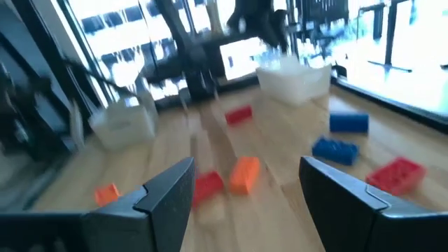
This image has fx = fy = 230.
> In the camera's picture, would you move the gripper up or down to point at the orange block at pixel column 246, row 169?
down
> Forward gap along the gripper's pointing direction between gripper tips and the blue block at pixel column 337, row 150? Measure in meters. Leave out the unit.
0.217
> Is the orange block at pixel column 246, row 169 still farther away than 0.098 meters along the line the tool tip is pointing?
yes
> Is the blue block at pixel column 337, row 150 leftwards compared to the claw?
no
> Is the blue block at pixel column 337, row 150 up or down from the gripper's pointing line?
down
